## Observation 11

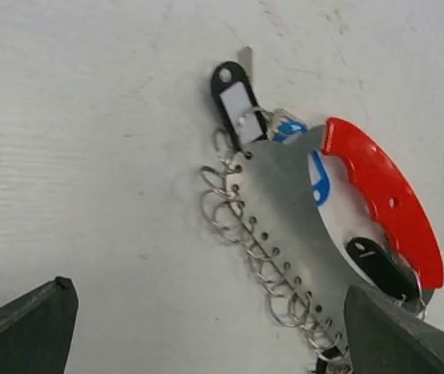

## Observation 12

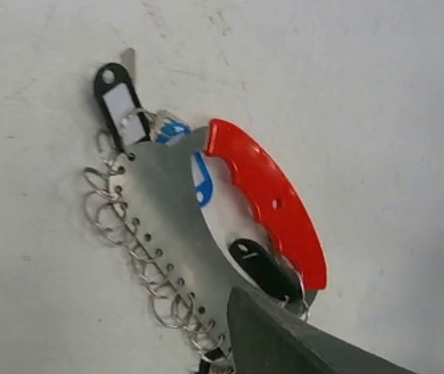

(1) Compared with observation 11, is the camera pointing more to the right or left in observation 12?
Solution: right
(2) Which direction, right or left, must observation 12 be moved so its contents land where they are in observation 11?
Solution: right
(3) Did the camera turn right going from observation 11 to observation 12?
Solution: yes
